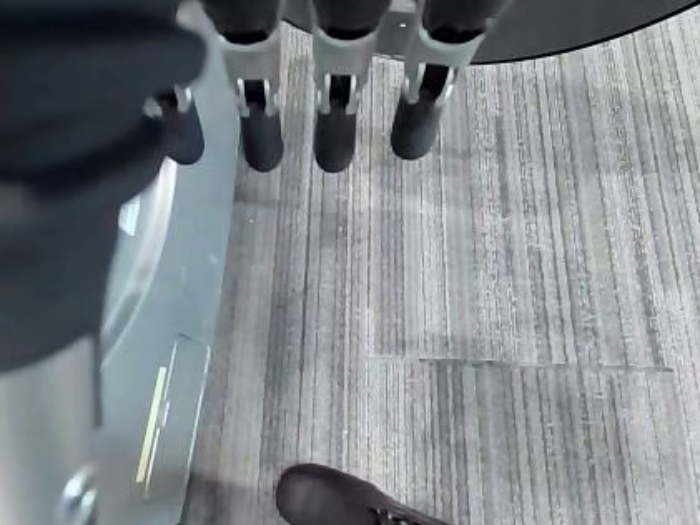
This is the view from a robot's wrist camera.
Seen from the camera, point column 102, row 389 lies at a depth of 366 millimeters.
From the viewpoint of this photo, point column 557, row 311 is 626 millimeters away.
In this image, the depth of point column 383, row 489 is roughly 566 millimeters.
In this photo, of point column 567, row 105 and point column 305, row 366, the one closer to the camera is point column 305, row 366.
